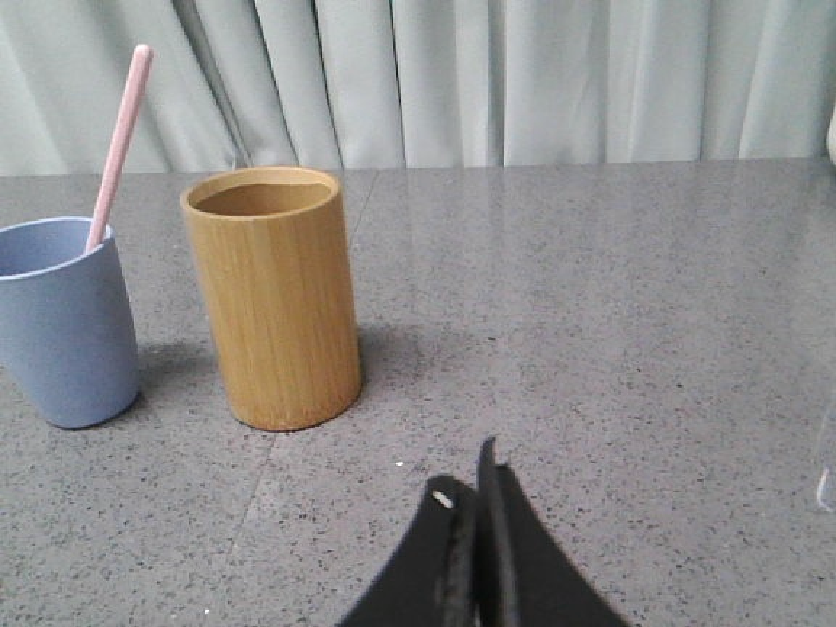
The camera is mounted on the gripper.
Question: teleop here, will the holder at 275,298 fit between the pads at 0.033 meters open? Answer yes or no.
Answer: No.

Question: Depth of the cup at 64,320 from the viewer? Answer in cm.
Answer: 37.6 centimeters.

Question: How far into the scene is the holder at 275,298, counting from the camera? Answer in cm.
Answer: 36.5 centimeters.

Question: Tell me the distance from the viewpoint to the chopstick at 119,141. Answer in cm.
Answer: 35.9 centimeters.

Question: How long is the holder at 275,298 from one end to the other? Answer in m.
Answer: 0.149 meters.

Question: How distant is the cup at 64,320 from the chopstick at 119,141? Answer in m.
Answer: 0.097 meters.

